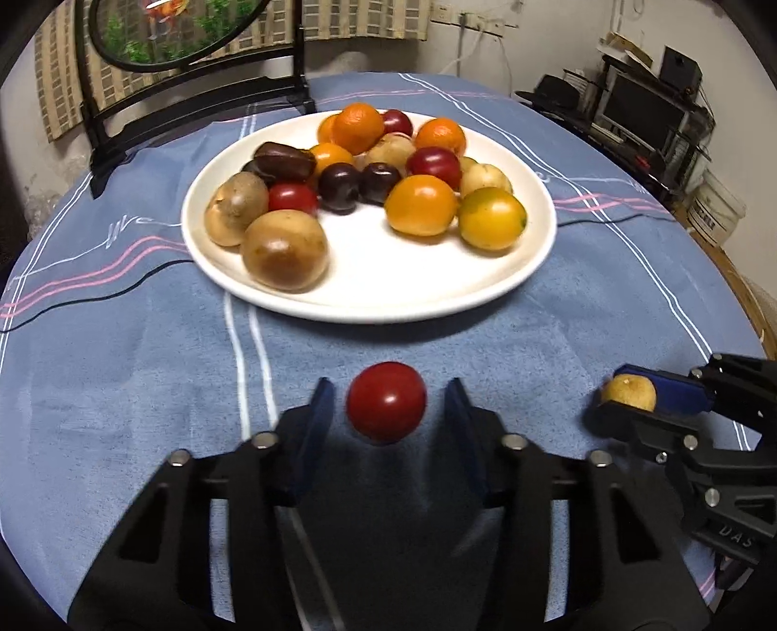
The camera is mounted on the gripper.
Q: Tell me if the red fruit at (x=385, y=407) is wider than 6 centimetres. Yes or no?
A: No.
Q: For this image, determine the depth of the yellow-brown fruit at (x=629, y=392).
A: 9.4 centimetres.
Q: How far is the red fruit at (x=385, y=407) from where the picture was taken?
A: 9.9 centimetres.
